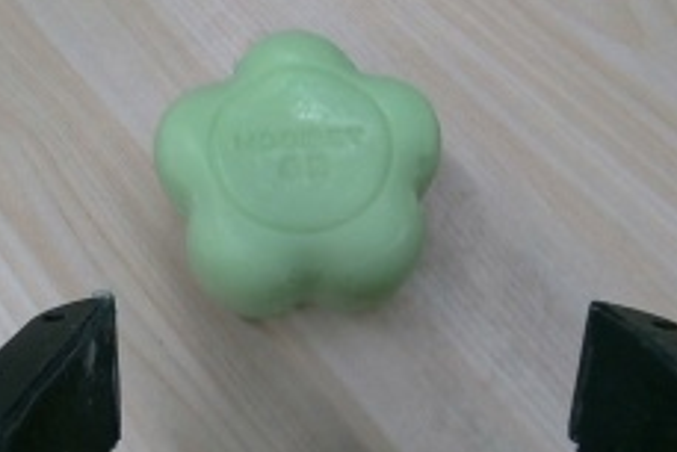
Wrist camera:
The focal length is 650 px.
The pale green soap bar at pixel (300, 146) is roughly 6.1 cm across.
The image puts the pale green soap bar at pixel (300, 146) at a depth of 13.6 cm.
